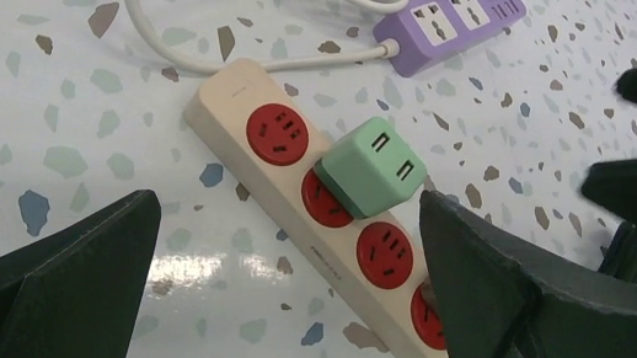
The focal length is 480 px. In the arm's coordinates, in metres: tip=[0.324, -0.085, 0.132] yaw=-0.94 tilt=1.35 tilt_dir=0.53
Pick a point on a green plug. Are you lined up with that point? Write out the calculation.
Green plug: at (370, 169)
Spot straight below the gripper: (197, 269)
Gap right in the picture ≈ 0.061 m
Gap up in the picture ≈ 0.037 m
Picture right, in the arm's axes = (cos(yaw), sin(yaw)) = (cos(-0.94), sin(-0.94)) = (0.590, -0.808)
Picture up, in the arm's axes = (-sin(yaw), cos(yaw)) = (0.808, 0.590)
Move = gap right × picture right + gap up × picture up = 0.061 × (0.590, -0.808) + 0.037 × (0.808, 0.590) = (0.066, -0.027) m
Target = tip + move = (0.324, -0.085) + (0.066, -0.027) = (0.390, -0.112) m
Length of the move = √(0.066² + (-0.027)²) = 0.071 m
Lined up (within 0.02 m)? 0.071 ≥ 0.02, so no
